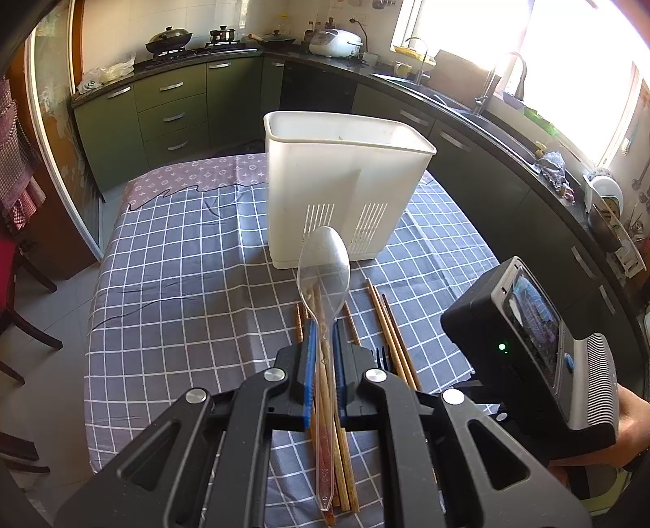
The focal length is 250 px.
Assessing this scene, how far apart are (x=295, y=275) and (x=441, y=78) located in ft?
4.577

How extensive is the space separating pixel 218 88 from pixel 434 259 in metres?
1.678

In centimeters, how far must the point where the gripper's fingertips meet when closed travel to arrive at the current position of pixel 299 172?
11.4

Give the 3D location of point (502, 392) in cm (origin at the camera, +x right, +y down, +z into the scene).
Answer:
(8.2, 5.8, 8.1)

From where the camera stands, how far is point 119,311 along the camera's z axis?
0.687 ft

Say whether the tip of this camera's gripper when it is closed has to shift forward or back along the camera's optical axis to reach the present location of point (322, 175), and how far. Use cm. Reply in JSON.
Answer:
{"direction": "forward", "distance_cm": 5.3}

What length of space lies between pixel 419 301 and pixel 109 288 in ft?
1.253

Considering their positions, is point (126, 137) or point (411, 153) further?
point (126, 137)

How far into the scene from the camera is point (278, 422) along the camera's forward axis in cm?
6.7

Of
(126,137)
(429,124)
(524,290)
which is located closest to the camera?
(524,290)

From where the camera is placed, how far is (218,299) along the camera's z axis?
0.805 ft

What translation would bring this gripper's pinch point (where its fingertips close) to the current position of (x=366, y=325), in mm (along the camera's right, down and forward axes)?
(46, 28, 125)

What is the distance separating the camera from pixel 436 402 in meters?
0.068

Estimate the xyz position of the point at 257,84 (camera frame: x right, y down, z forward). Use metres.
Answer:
(-0.459, -1.272, 1.372)

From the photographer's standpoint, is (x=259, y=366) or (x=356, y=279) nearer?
(x=259, y=366)

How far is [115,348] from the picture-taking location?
18.5 centimetres

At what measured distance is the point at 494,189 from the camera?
2.158 feet

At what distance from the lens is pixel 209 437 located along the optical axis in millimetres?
58

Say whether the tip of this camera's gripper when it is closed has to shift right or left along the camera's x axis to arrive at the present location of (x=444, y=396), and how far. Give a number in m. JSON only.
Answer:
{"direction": "right", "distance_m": 0.040}

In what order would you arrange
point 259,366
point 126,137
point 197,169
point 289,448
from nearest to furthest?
point 289,448, point 259,366, point 197,169, point 126,137

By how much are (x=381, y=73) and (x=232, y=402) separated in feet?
4.758

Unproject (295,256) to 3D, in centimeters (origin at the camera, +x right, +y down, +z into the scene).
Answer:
(-2.8, -1.1, 26.2)

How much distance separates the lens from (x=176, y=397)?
0.177 meters

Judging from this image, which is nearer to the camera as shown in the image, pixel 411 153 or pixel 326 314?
pixel 326 314

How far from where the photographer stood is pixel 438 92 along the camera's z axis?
3.242ft

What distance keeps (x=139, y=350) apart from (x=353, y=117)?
1.021 feet

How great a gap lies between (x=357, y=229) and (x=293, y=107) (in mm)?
1378
